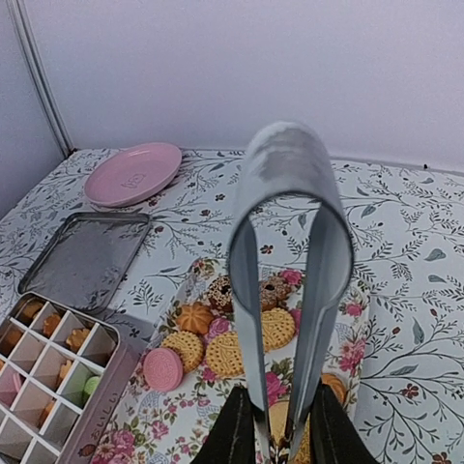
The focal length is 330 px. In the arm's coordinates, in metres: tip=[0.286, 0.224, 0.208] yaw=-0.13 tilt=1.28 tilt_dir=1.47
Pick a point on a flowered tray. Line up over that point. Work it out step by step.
Flowered tray: at (155, 427)
Where the gripper would land: (282, 398)
Gap right in the picture ≈ -0.138 m
Gap up in the picture ≈ 0.034 m (measured parallel to the ground, though from here the point appears below the landing spot)
Picture right, in the arm's axes = (cos(yaw), sin(yaw)) = (cos(-0.13), sin(-0.13)) = (0.992, -0.130)
Picture up, in the arm's axes = (-sin(yaw), cos(yaw)) = (0.130, 0.992)
Move = gap right × picture right + gap up × picture up = -0.138 × (0.992, -0.130) + 0.034 × (0.130, 0.992) = (-0.132, 0.052) m
Target = tip + move = (0.286, 0.224) + (-0.132, 0.052) = (0.154, 0.276) m
Distance to move = √((-0.132)² + 0.052²) = 0.142 m
Lined up already (within 0.02 m)? 0.142 ≥ 0.02, so no
